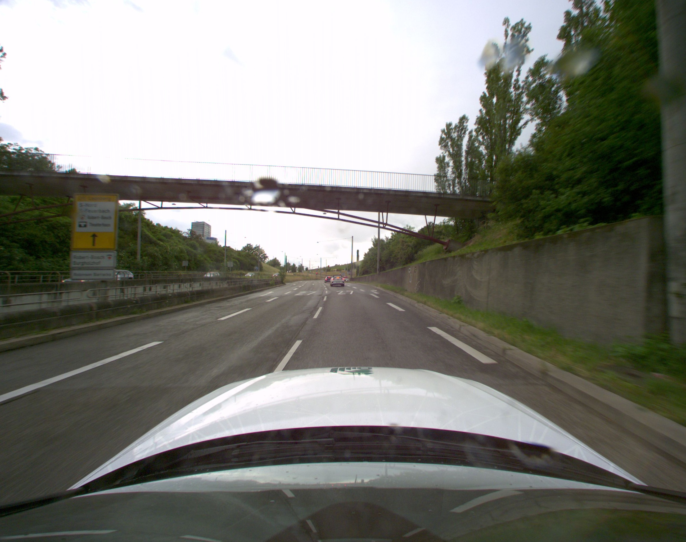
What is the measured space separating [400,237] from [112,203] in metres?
28.5

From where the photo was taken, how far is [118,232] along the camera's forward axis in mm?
9136

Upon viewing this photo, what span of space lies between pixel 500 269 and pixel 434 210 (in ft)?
43.3

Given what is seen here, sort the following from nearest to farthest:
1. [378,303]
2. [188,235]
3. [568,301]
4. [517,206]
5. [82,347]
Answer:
1. [568,301]
2. [82,347]
3. [517,206]
4. [378,303]
5. [188,235]

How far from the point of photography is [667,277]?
3.55 m

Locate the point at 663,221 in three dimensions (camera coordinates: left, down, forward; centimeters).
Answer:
(-448, -67, 365)

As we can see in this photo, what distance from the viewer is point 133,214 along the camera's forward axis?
30.8ft

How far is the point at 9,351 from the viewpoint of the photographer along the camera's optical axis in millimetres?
5654

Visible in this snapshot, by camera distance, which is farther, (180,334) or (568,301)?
(180,334)

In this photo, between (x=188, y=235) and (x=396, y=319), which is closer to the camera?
(x=396, y=319)

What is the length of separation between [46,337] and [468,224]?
23199mm

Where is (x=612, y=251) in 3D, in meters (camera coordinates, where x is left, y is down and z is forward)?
(-4.40, -0.29, 4.27)

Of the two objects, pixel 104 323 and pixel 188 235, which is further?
pixel 188 235

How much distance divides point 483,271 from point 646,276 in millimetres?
4911

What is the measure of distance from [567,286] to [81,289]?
24998 millimetres

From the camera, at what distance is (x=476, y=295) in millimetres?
8972

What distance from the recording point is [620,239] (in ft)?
13.7

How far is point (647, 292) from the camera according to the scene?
3.78 meters

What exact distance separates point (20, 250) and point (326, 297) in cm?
2545

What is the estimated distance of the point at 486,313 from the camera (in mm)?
7146

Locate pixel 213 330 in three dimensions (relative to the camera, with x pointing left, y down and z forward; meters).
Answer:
(3.78, 1.69, 7.23)

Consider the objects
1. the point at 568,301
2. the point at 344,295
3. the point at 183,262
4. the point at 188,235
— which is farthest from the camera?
the point at 188,235

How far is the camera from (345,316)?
9.06 meters
